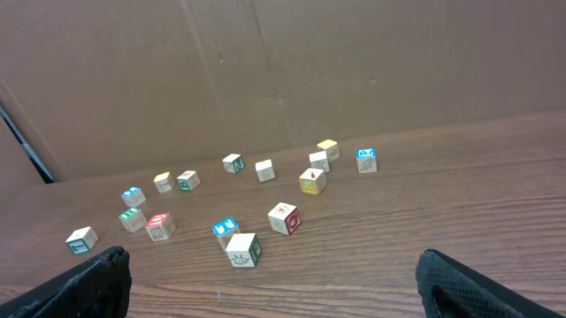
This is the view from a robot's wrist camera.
Question: Do you know how wide the yellow cube at pixel x=311, y=180 is?
Answer: 4.3 centimeters

Question: What does the red-topped cube at pixel x=159, y=226 measure across?
Answer: 4.0 centimeters

Question: Estimate the camera's range to the yellow cube at pixel x=311, y=180.
Answer: 44.9 centimeters

